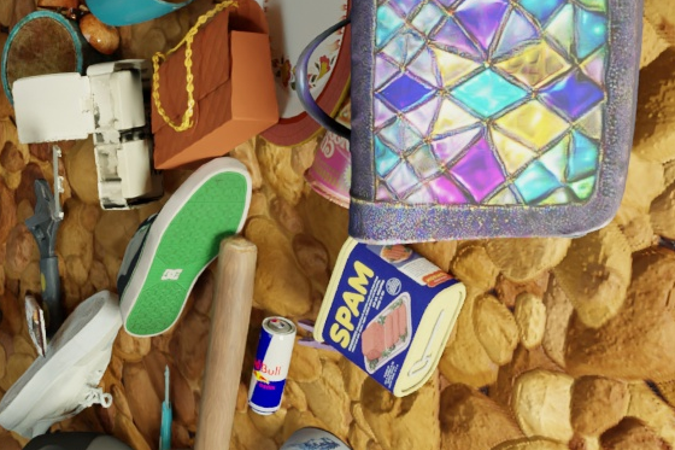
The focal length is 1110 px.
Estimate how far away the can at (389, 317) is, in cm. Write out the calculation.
Opposite edges: (414, 251), (361, 370)
Actual size parallel to the image plane ~ 10.8 cm
Size in the image = sqrt((414 - 361)**2 + (370 - 251)**2) = 130 px
Depth = focal length * actual size / size in the image = 1110 * 10.8 / 130 = 92.2 cm
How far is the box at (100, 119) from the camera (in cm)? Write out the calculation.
Opposite edges: (17, 134), (152, 134)
Actual size parallel to the image plane ~ 12.8 cm
Size in the image = 152 - 17 = 135 px
Depth = focal length * actual size / size in the image = 1110 * 12.8 / 135 = 105.2 cm
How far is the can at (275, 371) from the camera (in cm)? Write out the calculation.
Opposite edges: (282, 316), (261, 414)
Actual size parallel to the image plane ~ 9.6 cm
Size in the image = sqrt((282 - 261)**2 + (414 - 316)**2) = 100 px
Depth = focal length * actual size / size in the image = 1110 * 9.6 / 100 = 106.6 cm
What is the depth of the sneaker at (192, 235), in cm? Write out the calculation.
Opposite edges: (239, 162), (123, 329)
Actual size parallel to the image plane ~ 20.1 cm
Size in the image = sqrt((239 - 123)**2 + (329 - 162)**2) = 203 px
Depth = focal length * actual size / size in the image = 1110 * 20.1 / 203 = 109.9 cm
